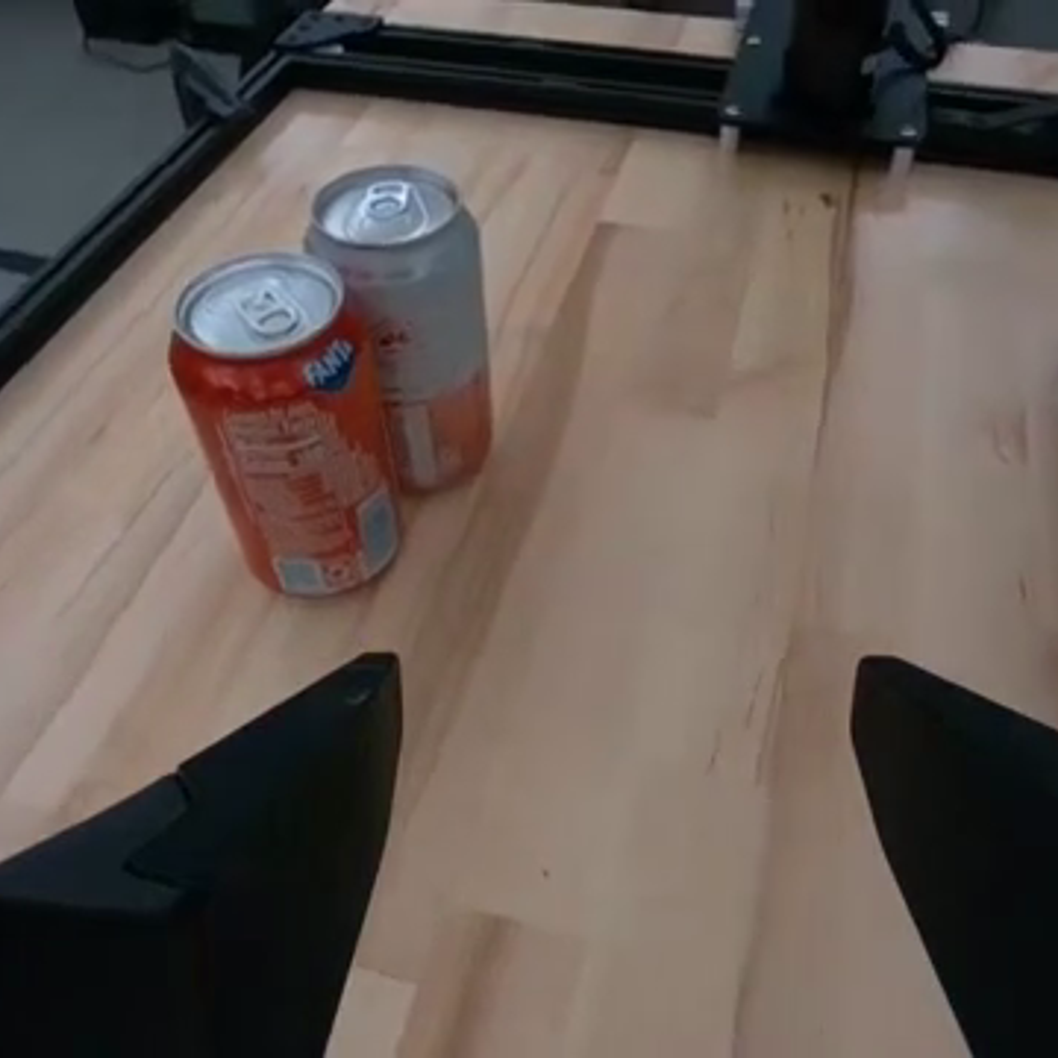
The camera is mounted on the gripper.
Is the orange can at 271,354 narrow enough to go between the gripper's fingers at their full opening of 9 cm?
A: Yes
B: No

A: Yes

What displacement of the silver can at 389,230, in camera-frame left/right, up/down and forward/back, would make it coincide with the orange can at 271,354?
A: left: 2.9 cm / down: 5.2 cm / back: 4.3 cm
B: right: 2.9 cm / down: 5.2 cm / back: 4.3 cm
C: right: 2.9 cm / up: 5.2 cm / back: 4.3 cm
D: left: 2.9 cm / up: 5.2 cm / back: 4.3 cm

A: left: 2.9 cm / down: 5.2 cm / back: 4.3 cm

